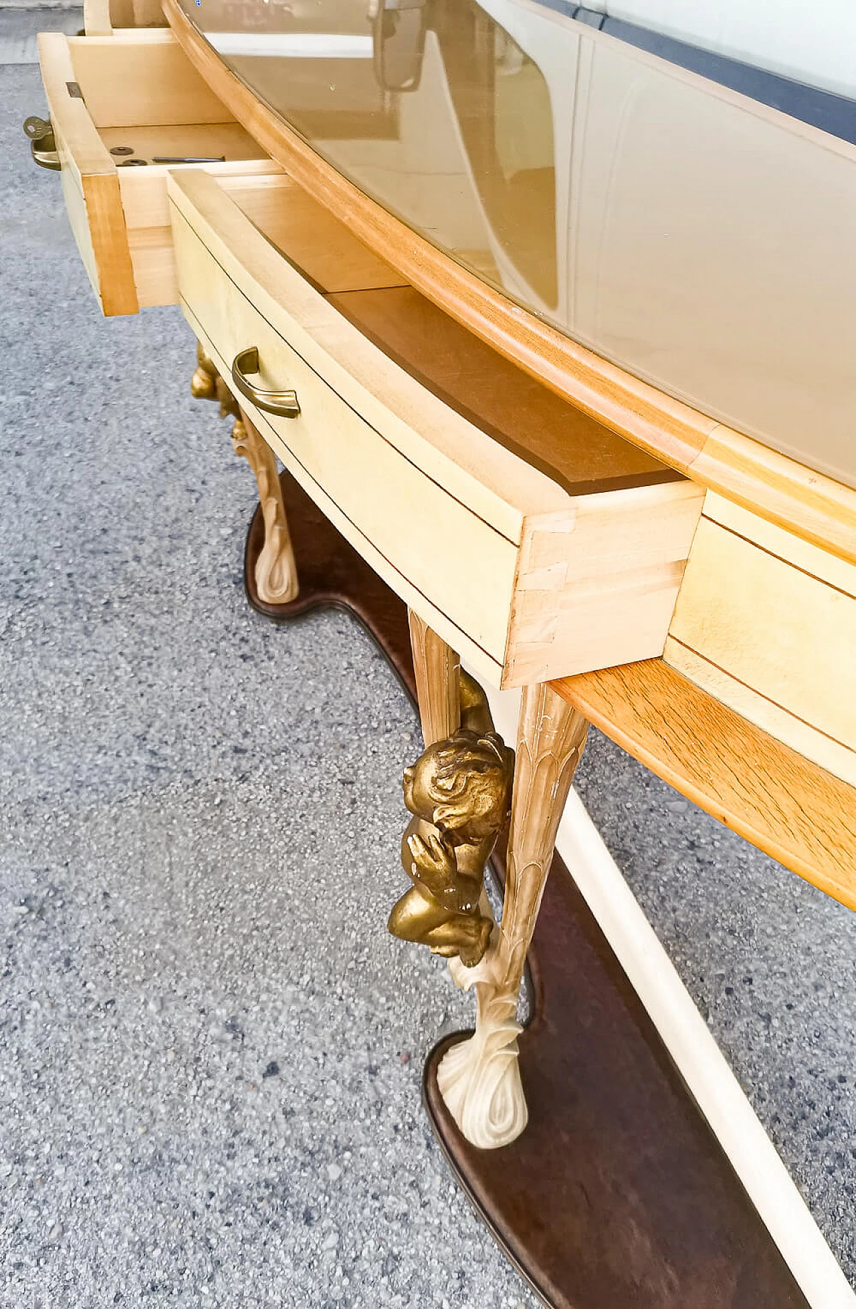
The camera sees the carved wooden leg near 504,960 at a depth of 144 centimeters.
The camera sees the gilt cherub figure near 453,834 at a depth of 131 centimeters.
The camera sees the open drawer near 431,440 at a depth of 95 centimeters.
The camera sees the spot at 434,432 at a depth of 96 centimeters.
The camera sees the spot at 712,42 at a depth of 169 centimeters.
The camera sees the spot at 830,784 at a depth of 91 centimeters.
